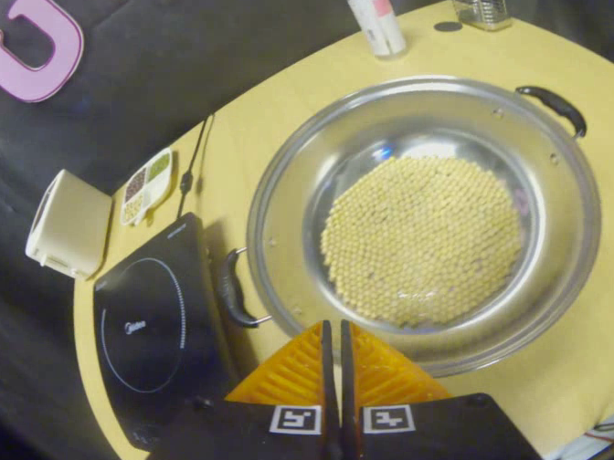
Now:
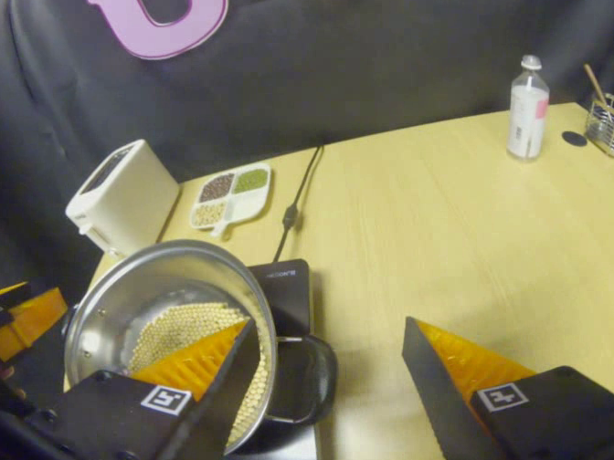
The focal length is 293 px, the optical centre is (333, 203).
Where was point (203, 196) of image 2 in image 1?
[127, 196]
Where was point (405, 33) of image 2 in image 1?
out of view
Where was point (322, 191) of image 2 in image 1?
[215, 151]
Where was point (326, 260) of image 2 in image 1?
[223, 208]
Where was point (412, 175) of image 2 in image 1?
[287, 110]
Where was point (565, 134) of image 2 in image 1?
[437, 26]
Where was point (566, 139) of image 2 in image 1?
[438, 29]
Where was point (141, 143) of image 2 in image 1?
[62, 173]
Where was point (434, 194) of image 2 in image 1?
[308, 119]
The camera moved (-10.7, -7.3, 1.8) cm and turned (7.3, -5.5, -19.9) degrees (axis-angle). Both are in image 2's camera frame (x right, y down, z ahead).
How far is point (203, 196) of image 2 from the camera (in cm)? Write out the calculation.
In image 1: (127, 196)
Lens distortion: too large to triangulate
Estimated depth ≈ 53.9 cm
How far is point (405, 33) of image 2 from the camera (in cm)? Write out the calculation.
In image 1: out of view, so can't triangulate
Estimated depth ≈ 40.9 cm
